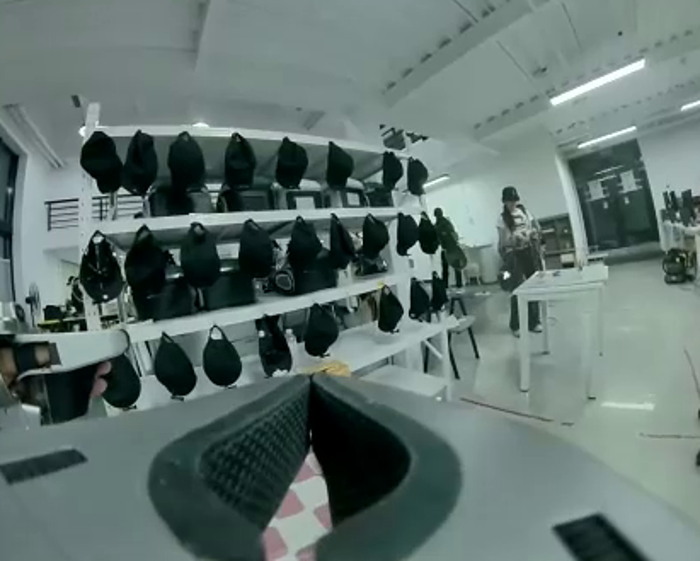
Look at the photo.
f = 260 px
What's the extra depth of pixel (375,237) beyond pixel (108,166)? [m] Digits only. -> 0.7
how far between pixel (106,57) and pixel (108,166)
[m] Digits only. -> 1.4
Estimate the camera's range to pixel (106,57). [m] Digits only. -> 0.9
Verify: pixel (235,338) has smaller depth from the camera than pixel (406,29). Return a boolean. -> False
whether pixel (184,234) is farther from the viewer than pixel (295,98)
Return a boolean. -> False
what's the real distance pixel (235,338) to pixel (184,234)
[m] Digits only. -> 2.4
